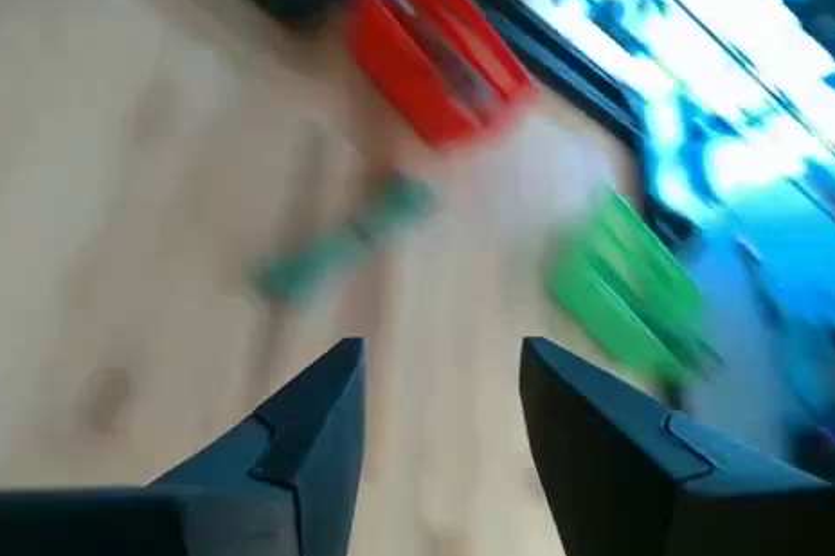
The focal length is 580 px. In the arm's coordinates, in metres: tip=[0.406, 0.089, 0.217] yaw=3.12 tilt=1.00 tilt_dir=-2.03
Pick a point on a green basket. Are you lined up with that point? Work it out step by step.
Green basket: at (607, 295)
Where the gripper would land if it went straight down: (151, 493)
Gap right in the picture ≈ 0.321 m
Gap up in the picture ≈ 0.175 m
Picture right, in the arm's axes = (cos(yaw), sin(yaw)) = (cos(3.12), sin(3.12)) = (-1.000, 0.022)
Picture up, in the arm's axes = (-sin(yaw), cos(yaw)) = (-0.022, -1.000)
Move = gap right × picture right + gap up × picture up = 0.321 × (-1.000, 0.022) + 0.175 × (-0.022, -1.000) = (-0.325, -0.168) m
Goal = tip + move = (0.406, 0.089) + (-0.325, -0.168) = (0.081, -0.079) m
Distance to move = √((-0.325)² + (-0.168)²) = 0.366 m
Lined up (within 0.02 m)? 0.366 ≥ 0.02, so no
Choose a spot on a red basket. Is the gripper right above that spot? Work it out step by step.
Red basket: at (387, 53)
Where the gripper would land if it went straight down: (151, 493)
Gap right in the picture ≈ 0.100 m
Gap up in the picture ≈ 0.322 m
Picture right, in the arm's axes = (cos(yaw), sin(yaw)) = (cos(3.12), sin(3.12)) = (-1.000, 0.022)
Picture up, in the arm's axes = (-sin(yaw), cos(yaw)) = (-0.022, -1.000)
Move = gap right × picture right + gap up × picture up = 0.100 × (-1.000, 0.022) + 0.322 × (-0.022, -1.000) = (-0.107, -0.320) m
Goal = tip + move = (0.406, 0.089) + (-0.107, -0.320) = (0.299, -0.231) m
Distance to move = √((-0.107)² + (-0.320)²) = 0.337 m
Lined up (within 0.02 m)? 0.337 ≥ 0.02, so no
